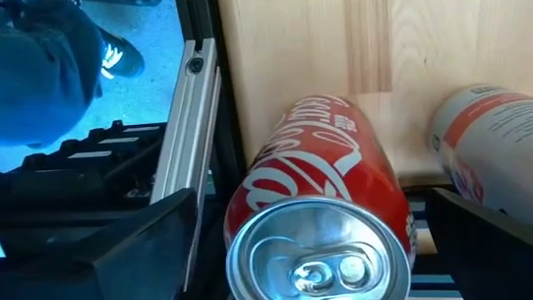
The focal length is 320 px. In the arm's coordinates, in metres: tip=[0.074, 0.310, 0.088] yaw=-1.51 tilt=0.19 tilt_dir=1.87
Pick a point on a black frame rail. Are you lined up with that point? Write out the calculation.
Black frame rail: at (228, 121)
Going straight down, the gripper lands at: (319, 202)
Offset right in the picture ~ -0.063 m
Offset up in the picture ~ -0.001 m
Picture right, in the arm's axes = (cos(yaw), sin(yaw)) = (cos(-1.51), sin(-1.51)) = (0.061, -0.998)
Picture up, in the arm's axes = (-sin(yaw), cos(yaw)) = (0.998, 0.061)
Move = offset right * picture right + offset up * picture up = -0.063 * (0.061, -0.998) + (-0.001) * (0.998, 0.061) = (-0.005, 0.063) m
New position = tip + move = (0.074, 0.310) + (-0.005, 0.063) = (0.069, 0.373) m
Length of the move = sqrt((-0.005)**2 + 0.063**2) = 0.063 m
Lined up (within 0.02 m)? 0.063 >= 0.02, so no
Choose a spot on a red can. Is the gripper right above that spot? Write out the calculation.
Red can: at (317, 177)
Going straight down, the gripper lands at: (319, 202)
Offset right in the picture ~ 0.000 m
Offset up in the picture ~ 0.015 m
Picture right, in the arm's axes = (cos(yaw), sin(yaw)) = (cos(-1.51), sin(-1.51)) = (0.061, -0.998)
Picture up, in the arm's axes = (-sin(yaw), cos(yaw)) = (0.998, 0.061)
Move = offset right * picture right + offset up * picture up = 0.000 * (0.061, -0.998) + 0.015 * (0.998, 0.061) = (0.015, 0.001) m
New position = tip + move = (0.074, 0.310) + (0.015, 0.001) = (0.089, 0.311) m
Length of the move = sqrt(0.015**2 + 0.001**2) = 0.015 m
Lined up (within 0.02 m)? 0.015 < 0.02, so yes
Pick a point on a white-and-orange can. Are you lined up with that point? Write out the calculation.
White-and-orange can: at (524, 140)
Going straight down, the gripper lands at: (319, 202)
Offset right in the picture ~ 0.068 m
Offset up in the picture ~ 0.020 m
Picture right, in the arm's axes = (cos(yaw), sin(yaw)) = (cos(-1.51), sin(-1.51)) = (0.061, -0.998)
Picture up, in the arm's axes = (-sin(yaw), cos(yaw)) = (0.998, 0.061)
Move = offset right * picture right + offset up * picture up = 0.068 * (0.061, -0.998) + 0.020 * (0.998, 0.061) = (0.024, -0.067) m
New position = tip + move = (0.074, 0.310) + (0.024, -0.067) = (0.098, 0.243) m
Length of the move = sqrt(0.024**2 + (-0.067)**2) = 0.071 m
Lined up (within 0.02 m)? 0.071 >= 0.02, so no
